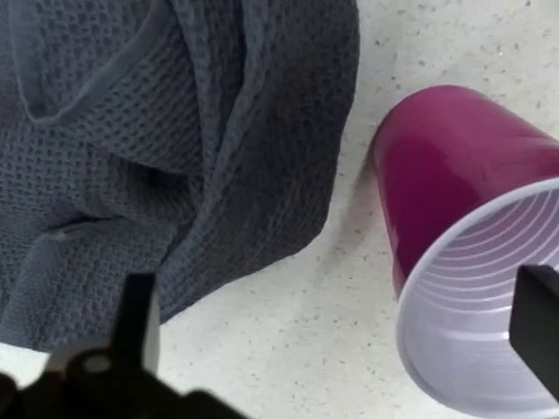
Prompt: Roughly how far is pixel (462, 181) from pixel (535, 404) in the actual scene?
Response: 89 mm.

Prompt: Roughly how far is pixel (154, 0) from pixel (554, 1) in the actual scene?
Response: 166 mm.

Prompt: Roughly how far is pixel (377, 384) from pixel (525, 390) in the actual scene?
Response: 147 mm.

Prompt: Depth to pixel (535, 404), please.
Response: 238 mm.

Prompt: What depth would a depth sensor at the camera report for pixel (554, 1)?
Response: 280 mm.

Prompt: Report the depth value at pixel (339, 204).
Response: 319 mm.

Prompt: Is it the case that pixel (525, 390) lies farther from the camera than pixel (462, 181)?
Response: Yep.

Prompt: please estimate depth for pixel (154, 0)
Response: 210 mm.

